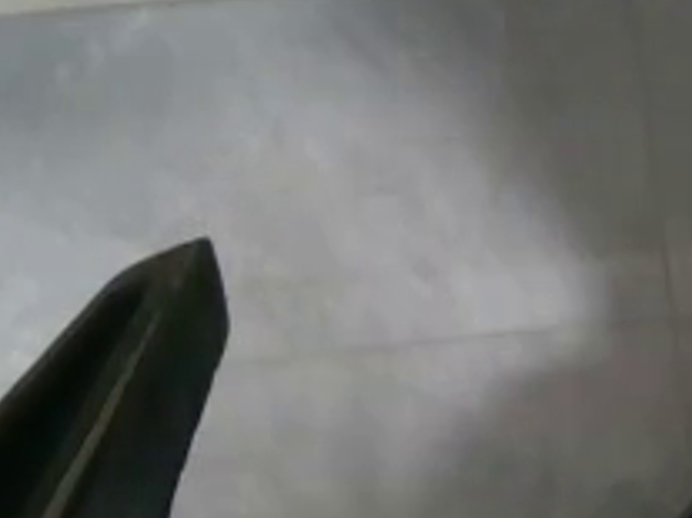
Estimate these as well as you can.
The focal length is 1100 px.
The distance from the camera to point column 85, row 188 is 79 cm.
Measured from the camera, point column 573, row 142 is 76 cm away.
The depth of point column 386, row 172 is 77 cm.
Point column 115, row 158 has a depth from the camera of 79 cm.
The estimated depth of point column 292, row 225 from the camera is 77 cm.
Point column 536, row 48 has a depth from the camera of 77 cm.
